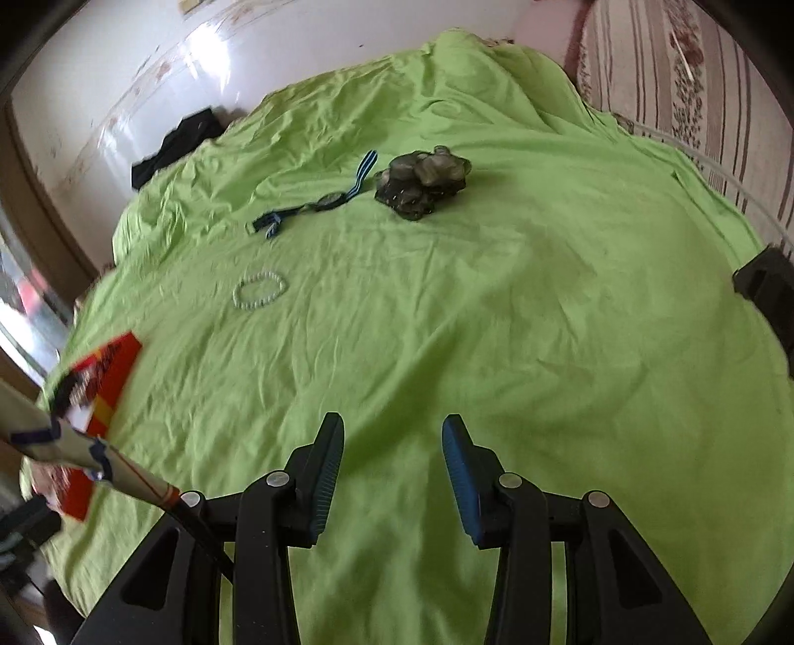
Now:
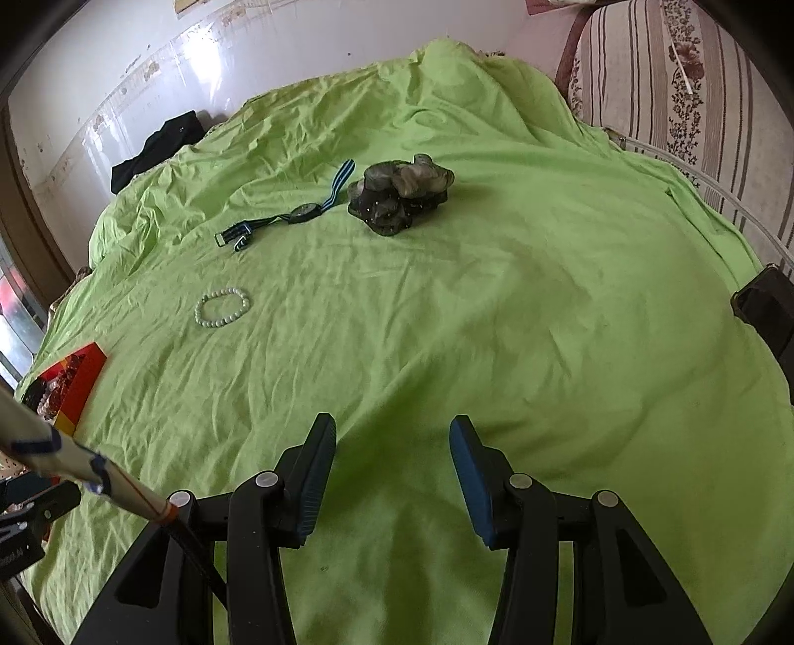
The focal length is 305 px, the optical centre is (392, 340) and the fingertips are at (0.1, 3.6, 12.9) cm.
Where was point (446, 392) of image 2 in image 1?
[470, 353]
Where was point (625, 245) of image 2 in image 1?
[629, 225]
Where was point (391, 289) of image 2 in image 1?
[419, 267]
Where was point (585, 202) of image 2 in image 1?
[594, 186]
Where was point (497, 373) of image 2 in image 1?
[513, 337]
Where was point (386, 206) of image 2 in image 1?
[410, 194]
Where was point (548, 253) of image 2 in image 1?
[558, 233]
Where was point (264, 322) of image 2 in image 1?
[302, 301]
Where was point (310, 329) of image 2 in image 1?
[346, 305]
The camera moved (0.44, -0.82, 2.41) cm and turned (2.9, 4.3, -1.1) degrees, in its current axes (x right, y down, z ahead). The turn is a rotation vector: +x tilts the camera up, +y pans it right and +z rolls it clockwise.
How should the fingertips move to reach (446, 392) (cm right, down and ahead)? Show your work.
In image 1: (470, 353)
Lens distortion: small
Corrected for the turn = (470, 353) rotated by (-2.9, -4.3, 1.1) degrees = (446, 369)
Shift in y = 369 − 392 = -23 px
Pixels from centre = 369 − 340 = 29 px
Depth = (focal length × move down − pixels from centre × move ahead) ÷ shift = (305 × (-0.82) − 29 × 2.41) ÷ (-23) = (-250.1 − 69.89) ÷ (-23) = -319.99 ÷ (-23) = 13.9 cm
Right of the camera = (x − centre x) × depth ÷ focal length = (446 − 392) × 13.9 ÷ 305 = 2.5 cm
Down from the camera = (y − centre y) × depth ÷ focal length = (392 − 340) × 13.9 ÷ 305 = 2.4 cm
From the fingertips = (right, down, depth) − fingertips = (2.5, 2.4, 13.9) − (0.1, 3.6, 12.9) = (2.4, -1.2, 1.0) cm
Would the fingertips close on that exact spot? maybe
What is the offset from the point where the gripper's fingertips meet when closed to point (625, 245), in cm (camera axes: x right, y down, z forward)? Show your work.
In image 1: (629, 225)
Lens distortion: too large to triangulate
Depth by eye ≈ 16.4 cm
Right of the camera ≈ 16.8 cm
Down from the camera ≈ -6.8 cm
From the fingertips = (right, down, depth) − fingertips = (16.8, -6.8, 16.4) − (0.1, 3.6, 12.9) = (16.7, -10.4, 3.5) cm
Would the fingertips close on that exact spot? no
